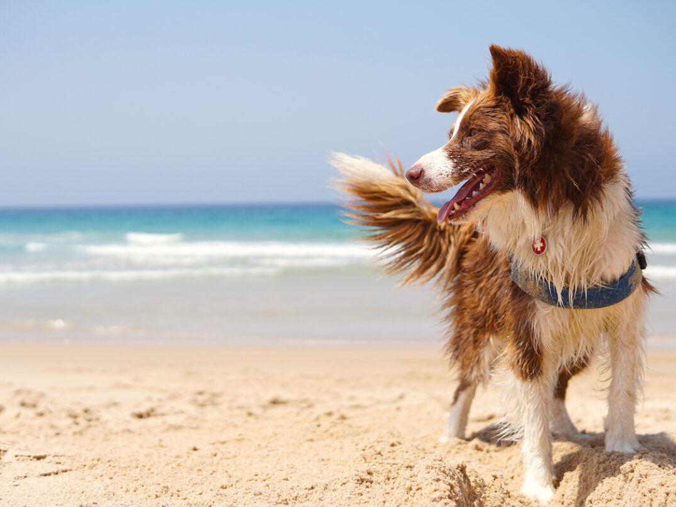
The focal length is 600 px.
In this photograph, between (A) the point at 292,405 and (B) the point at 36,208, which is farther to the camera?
(B) the point at 36,208

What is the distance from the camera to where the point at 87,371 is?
18.5 ft

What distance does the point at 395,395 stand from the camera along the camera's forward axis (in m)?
4.99

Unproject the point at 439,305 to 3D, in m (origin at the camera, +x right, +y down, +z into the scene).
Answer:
(0.61, 0.32, 3.65)

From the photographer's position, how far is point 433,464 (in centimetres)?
267

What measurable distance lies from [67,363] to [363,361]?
2961mm

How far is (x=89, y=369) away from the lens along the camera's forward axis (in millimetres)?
5757

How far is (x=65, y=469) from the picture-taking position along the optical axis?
290 cm

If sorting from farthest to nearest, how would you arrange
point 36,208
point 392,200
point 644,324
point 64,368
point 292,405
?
1. point 36,208
2. point 64,368
3. point 292,405
4. point 392,200
5. point 644,324

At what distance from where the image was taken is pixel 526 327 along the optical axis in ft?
8.95

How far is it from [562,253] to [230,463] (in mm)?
1932

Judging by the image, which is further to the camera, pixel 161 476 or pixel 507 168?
pixel 161 476

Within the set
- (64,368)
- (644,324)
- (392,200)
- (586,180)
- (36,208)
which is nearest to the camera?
(586,180)

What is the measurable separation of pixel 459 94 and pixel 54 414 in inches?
131

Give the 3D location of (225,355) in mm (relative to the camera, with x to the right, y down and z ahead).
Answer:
(-1203, 1085, 6453)

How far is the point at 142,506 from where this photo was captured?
2519 mm

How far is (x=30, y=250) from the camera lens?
20.0m

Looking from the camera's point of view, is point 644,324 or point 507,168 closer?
point 507,168

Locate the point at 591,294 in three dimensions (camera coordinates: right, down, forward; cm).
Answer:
(108, 17, 257)

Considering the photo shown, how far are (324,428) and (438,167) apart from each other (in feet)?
6.69

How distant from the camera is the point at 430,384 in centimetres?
534

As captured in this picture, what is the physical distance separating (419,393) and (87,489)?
2986mm

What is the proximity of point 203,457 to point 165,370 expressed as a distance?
274 centimetres
